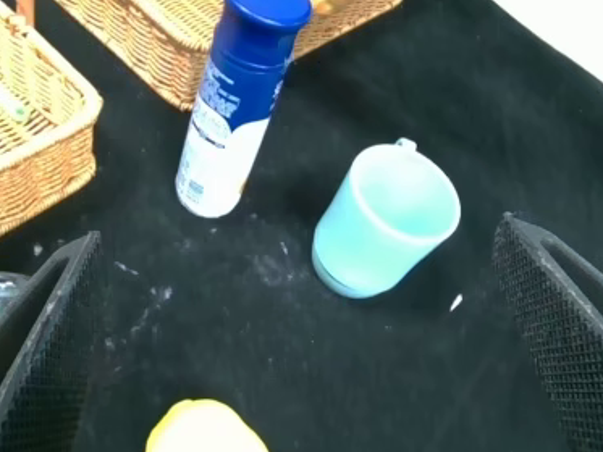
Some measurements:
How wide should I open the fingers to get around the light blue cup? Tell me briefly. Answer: Close to 7 cm.
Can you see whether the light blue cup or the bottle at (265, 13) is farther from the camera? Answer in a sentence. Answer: That's the light blue cup.
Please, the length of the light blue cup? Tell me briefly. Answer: Around 11 cm, longest side.
